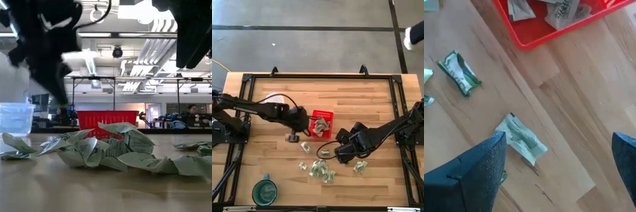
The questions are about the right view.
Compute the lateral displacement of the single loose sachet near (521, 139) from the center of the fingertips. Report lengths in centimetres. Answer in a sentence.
With respect to the gripper tips, the lateral displacement of the single loose sachet near (521, 139) is 3.6 centimetres to the left.

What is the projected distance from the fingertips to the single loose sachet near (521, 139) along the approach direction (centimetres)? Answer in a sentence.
Along where the gripper points, the separation between its tips and the single loose sachet near (521, 139) is 10.0 centimetres.

